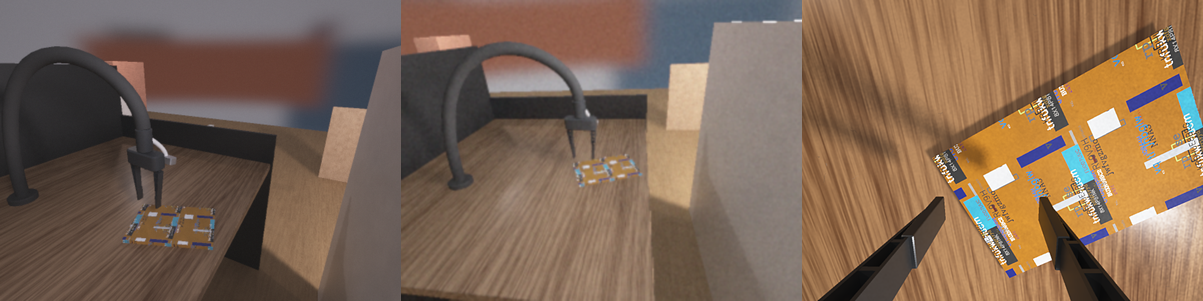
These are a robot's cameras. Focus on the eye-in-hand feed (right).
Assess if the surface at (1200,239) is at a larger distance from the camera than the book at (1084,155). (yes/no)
yes

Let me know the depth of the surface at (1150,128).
~155 millimeters

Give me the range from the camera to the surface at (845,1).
~147 millimeters

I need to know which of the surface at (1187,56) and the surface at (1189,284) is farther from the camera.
the surface at (1189,284)

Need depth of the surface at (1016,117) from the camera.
~155 millimeters

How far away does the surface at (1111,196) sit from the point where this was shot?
~169 millimeters

